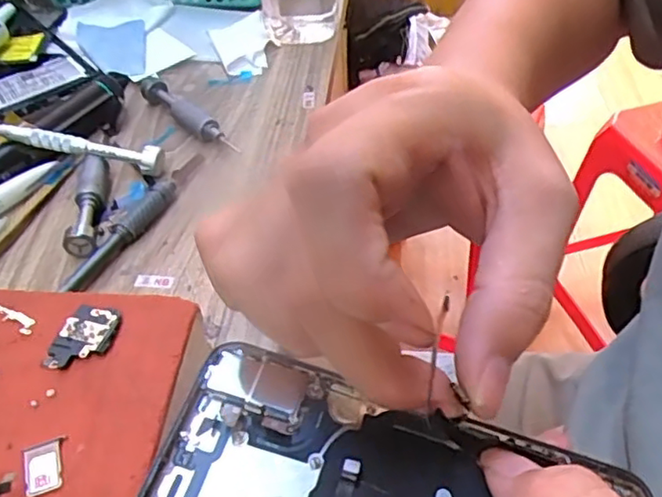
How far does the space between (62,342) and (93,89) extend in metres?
0.24

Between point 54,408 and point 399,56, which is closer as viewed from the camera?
point 54,408

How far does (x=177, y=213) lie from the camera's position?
1.182 ft

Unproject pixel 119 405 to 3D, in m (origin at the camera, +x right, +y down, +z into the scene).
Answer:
(-0.079, 0.058, 0.231)

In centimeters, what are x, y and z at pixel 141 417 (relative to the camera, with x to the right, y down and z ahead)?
(-6.9, 6.2, 22.7)

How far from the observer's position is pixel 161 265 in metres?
0.34

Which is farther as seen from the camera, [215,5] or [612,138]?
[612,138]

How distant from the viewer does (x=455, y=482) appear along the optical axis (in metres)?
0.19

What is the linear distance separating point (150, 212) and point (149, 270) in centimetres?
3.8

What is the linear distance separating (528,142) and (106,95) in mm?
323

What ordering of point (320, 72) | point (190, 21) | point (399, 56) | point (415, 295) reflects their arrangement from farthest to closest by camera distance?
point (399, 56) > point (190, 21) > point (320, 72) > point (415, 295)

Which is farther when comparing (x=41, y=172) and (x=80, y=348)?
(x=41, y=172)

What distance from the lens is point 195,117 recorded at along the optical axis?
414 millimetres

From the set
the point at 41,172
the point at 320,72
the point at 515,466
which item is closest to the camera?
the point at 515,466

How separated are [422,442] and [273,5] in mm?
402

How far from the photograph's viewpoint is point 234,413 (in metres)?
0.19

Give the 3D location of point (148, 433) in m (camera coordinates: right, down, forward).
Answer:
(-0.065, 0.066, 0.222)

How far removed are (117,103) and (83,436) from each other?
0.27m

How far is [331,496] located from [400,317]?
0.06 meters

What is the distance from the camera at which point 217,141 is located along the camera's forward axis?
40.2cm

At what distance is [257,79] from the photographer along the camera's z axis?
468 mm

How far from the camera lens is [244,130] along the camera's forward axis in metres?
0.42

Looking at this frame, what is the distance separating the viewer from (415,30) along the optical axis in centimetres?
158.9
